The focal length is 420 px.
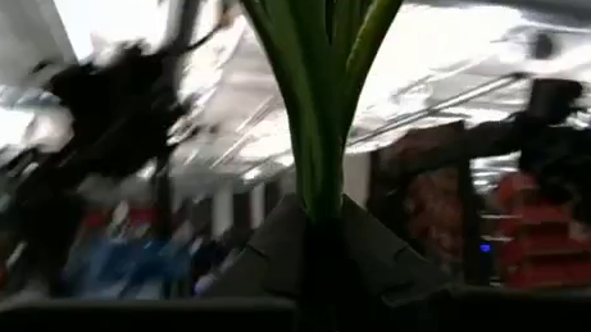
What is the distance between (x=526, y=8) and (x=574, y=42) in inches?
29.33

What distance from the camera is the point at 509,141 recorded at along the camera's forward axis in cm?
71.2

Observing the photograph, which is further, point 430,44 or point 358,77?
point 430,44

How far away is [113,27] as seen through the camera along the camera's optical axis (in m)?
2.527

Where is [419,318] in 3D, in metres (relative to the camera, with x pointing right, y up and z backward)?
(0.015, -0.018, -0.051)

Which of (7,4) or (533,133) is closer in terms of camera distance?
(533,133)

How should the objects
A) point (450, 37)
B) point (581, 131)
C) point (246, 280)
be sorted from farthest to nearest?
point (450, 37) > point (581, 131) > point (246, 280)

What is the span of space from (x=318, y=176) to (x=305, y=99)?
1.8 centimetres

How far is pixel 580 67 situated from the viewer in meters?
3.252

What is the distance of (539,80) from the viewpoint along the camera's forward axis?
0.726 metres

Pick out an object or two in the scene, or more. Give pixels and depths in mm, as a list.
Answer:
- stems (312, 103): 97 mm

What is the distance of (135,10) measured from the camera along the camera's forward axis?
237.7 centimetres

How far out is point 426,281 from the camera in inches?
2.54

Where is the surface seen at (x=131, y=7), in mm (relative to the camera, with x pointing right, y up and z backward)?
(-969, 937, -2354)

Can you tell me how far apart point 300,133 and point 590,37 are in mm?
3713

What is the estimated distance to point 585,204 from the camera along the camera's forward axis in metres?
0.692

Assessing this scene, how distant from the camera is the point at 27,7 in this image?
92.67 inches

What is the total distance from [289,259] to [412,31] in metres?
3.160
